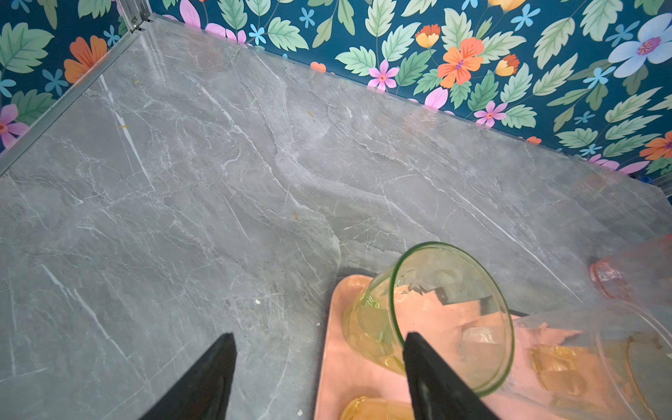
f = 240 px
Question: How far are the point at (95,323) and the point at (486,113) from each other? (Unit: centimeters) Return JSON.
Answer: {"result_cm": 69.9}

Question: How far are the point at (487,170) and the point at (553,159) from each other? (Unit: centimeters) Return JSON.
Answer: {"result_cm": 19.6}

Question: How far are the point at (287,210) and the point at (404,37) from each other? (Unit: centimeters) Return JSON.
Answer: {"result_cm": 36.5}

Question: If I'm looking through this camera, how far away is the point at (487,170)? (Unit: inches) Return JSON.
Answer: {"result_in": 17.1}

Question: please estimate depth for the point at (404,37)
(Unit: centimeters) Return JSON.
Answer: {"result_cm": 41.9}

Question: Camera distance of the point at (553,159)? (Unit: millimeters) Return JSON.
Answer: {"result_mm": 495}

